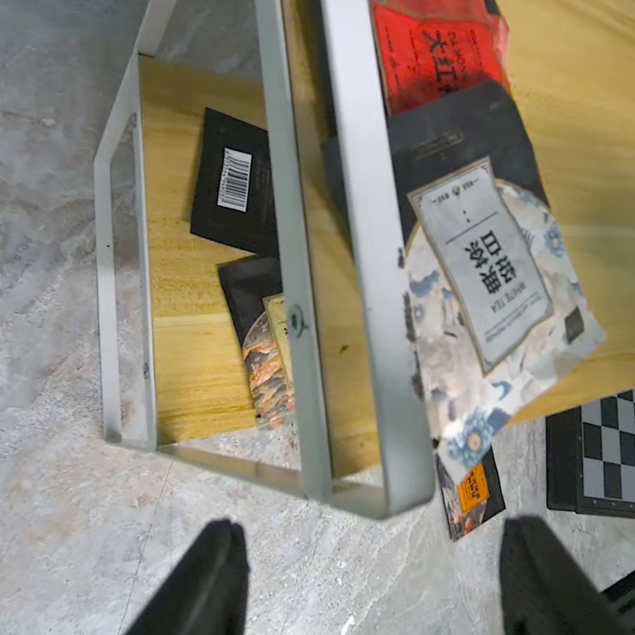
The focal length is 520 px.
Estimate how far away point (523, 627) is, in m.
0.08
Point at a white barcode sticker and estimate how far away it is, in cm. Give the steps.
Location: (237, 163)
Edge pixels: (231, 208), (237, 151)
Apparent size = sqrt((237 - 231)^2 + (208 - 151)^2) = 57 px
Actual size ≈ 3.3 cm
Distance from the camera = focal length * actual size / apparent size = 520 * 3.3 / 57 = 30.1 cm
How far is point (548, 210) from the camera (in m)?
0.17
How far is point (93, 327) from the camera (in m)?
0.39
